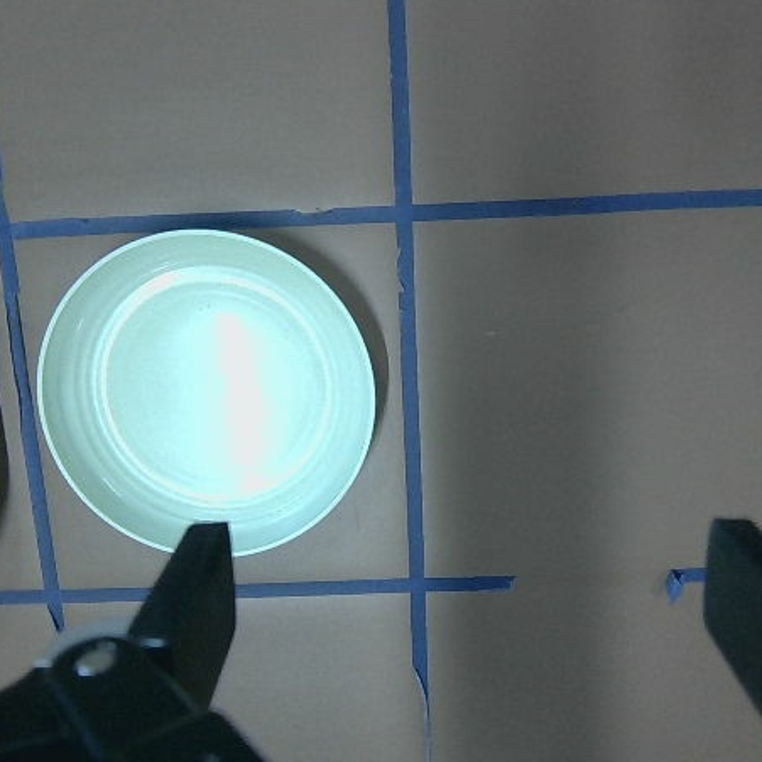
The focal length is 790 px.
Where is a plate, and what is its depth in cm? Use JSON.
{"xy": [206, 381], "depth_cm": 47.7}
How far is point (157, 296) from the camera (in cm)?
46.5
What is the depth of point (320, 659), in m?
0.52
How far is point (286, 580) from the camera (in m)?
0.51
